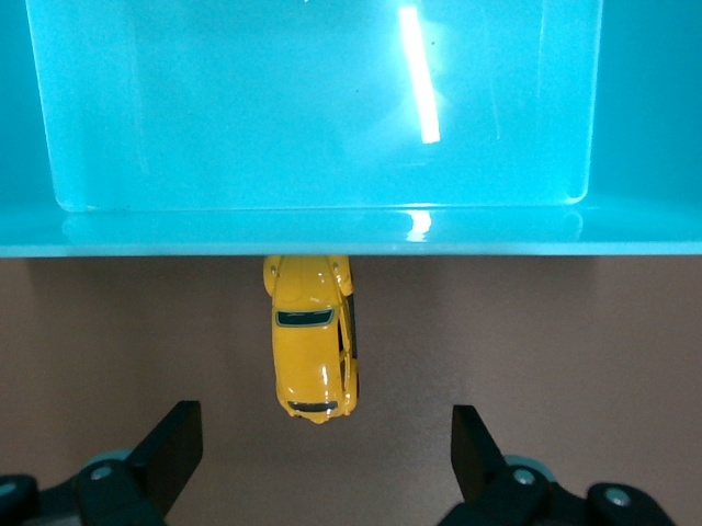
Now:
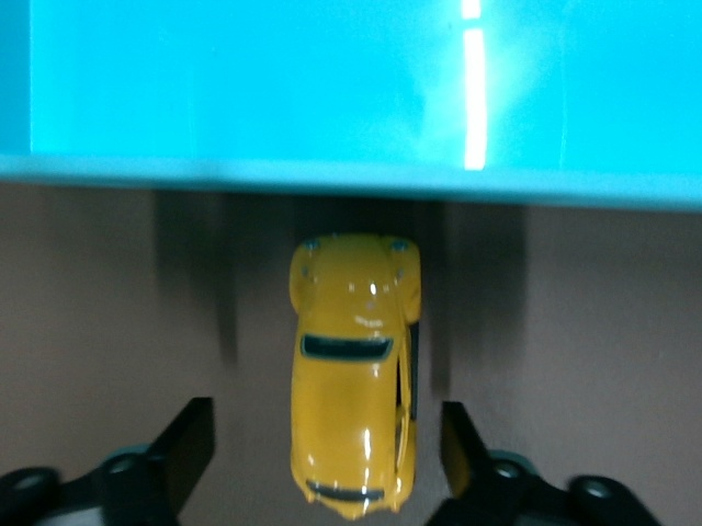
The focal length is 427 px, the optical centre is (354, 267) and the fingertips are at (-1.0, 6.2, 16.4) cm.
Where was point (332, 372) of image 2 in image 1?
[297, 333]
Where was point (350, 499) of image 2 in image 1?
[317, 410]
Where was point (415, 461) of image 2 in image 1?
[357, 384]
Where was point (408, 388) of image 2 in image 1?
[348, 338]
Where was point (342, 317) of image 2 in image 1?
[300, 298]
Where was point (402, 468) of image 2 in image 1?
[348, 388]
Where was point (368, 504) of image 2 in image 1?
[329, 412]
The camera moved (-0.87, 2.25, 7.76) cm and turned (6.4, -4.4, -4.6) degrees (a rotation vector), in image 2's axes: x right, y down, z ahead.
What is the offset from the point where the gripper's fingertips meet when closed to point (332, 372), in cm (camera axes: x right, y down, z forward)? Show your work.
Match in image 1: (297, 333)
Lens distortion: small, but the point shifts too little to triangulate reliably
Depth ~ 14.1 cm
Right of the camera = (x - centre x) * depth / focal length = (332 - 354) * 14.1 / 427 = -0.7 cm
Down from the camera = (y - centre y) * depth / focal length = (372 - 267) * 14.1 / 427 = 3.5 cm
From the fingertips = (right, down, depth) - fingertips = (-0.7, 3.5, 14.1) - (-1.0, 6.2, 16.4) = (0.3, -2.7, -2.3) cm
Would closing now pinch that exact spot? no
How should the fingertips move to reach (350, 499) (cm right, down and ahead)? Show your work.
Match in image 1: (317, 410)
Lens distortion: small
With the camera's turn undone = (317, 410) rotated by (-6.4, 4.4, 4.6) degrees = (335, 462)
Disparity in y = 462 - 499 = -37 px
Pixels from centre = 462 - 267 = 195 px
Depth = (focal length * move down - pixels from centre * move ahead) / disparity = (427 * 2.25 - 195 * 7.76) / (-37) = (960.75 - 1513.2) / (-37) = -552.45 / (-37) = 14.9 cm
Right of the camera = (x - centre x) * depth / focal length = (350 - 354) * 14.9 / 427 = -0.1 cm
Down from the camera = (y - centre y) * depth / focal length = (499 - 267) * 14.9 / 427 = 8.1 cm
From the fingertips = (right, down, depth) - fingertips = (-0.1, 8.1, 14.9) - (-1.0, 6.2, 16.4) = (0.9, 1.9, -1.5) cm
Would closing now pinch that exact spot? maybe
